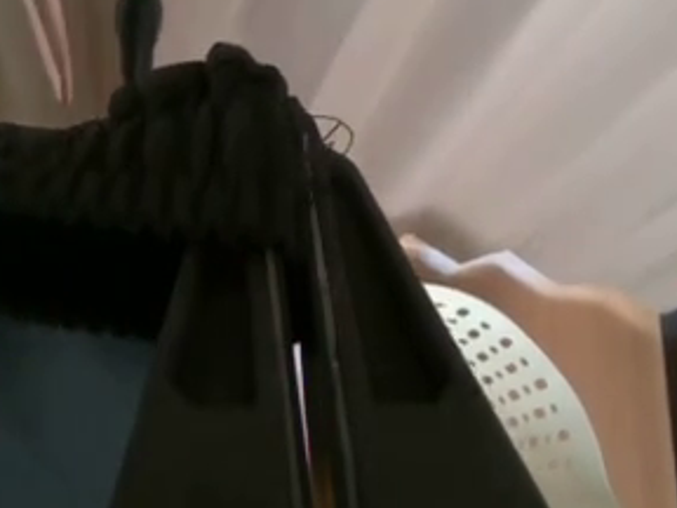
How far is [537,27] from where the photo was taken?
819 mm

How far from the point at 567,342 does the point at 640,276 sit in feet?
0.559

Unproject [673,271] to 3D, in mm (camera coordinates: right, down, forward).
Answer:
(557, 26, 1395)

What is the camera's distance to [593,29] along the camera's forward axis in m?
0.828

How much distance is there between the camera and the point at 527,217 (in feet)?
4.197

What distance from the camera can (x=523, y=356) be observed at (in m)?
1.118

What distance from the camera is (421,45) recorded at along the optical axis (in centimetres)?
91.3

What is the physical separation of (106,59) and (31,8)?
0.530ft

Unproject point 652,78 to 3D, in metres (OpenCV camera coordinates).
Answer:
(0.346, -0.198, 0.903)

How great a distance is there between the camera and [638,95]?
93.4 cm

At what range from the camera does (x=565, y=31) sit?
2.725 feet

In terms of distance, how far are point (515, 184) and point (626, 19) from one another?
15.14 inches

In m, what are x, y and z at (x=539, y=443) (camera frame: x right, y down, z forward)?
(0.273, 0.259, 1.138)

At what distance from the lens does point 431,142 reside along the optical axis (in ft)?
3.417

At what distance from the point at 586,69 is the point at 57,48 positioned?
0.657 m

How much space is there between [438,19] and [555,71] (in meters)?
0.149

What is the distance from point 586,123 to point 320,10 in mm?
374

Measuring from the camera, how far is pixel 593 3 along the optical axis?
79.0 centimetres
